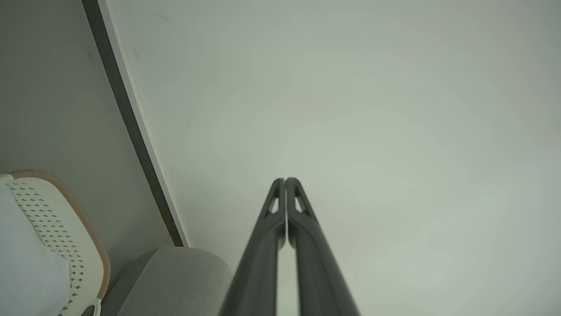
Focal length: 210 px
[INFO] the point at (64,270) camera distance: 40.3 centimetres.
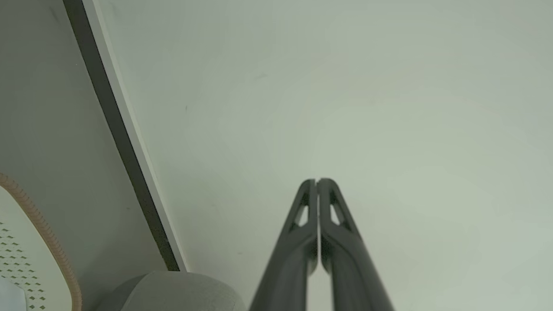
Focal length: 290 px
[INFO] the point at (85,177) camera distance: 67.3 centimetres.
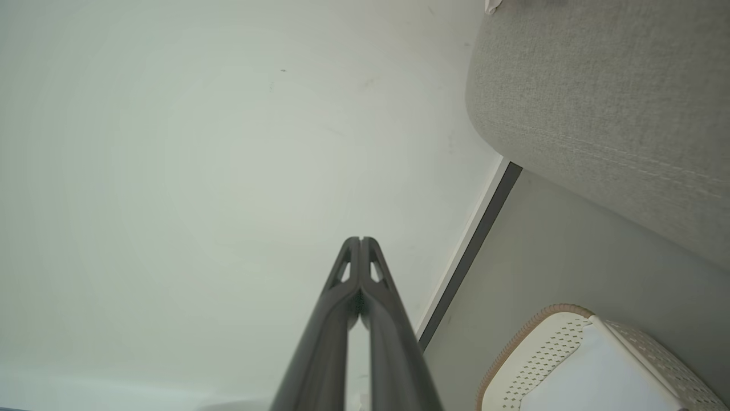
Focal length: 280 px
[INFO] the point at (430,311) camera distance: 88.4 centimetres.
